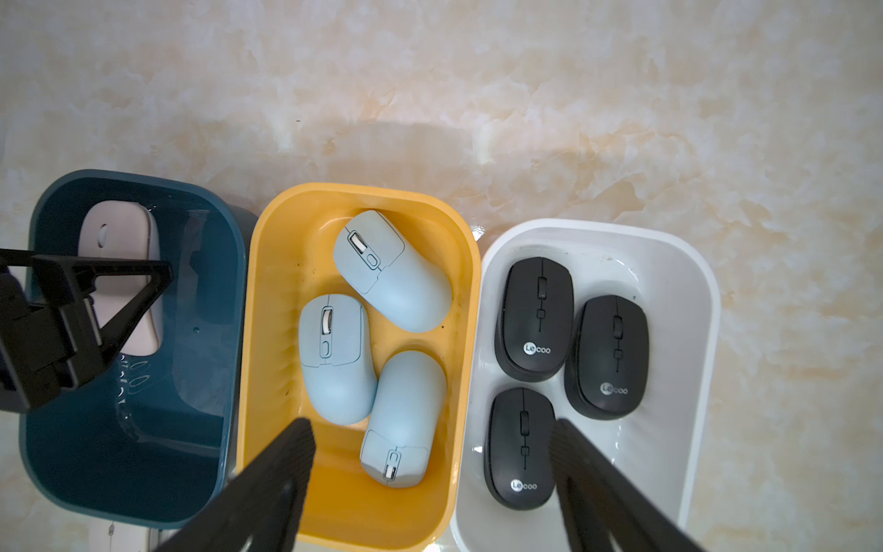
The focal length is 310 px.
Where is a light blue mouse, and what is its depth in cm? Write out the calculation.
Location: (332, 330)
Endpoints: (301, 365), (371, 354)
Span in the image = sqrt((371 - 301)^2 + (365 - 354)^2) = 71 px
Actual span ≈ 5.6 cm
Depth = focal length * actual span / span in the image = 310 * 5.6 / 71 = 24.5 cm
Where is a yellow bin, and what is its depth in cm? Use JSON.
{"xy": [357, 514], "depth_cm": 24.5}
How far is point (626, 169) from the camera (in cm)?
26.5
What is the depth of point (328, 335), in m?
0.25
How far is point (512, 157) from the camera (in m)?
0.27
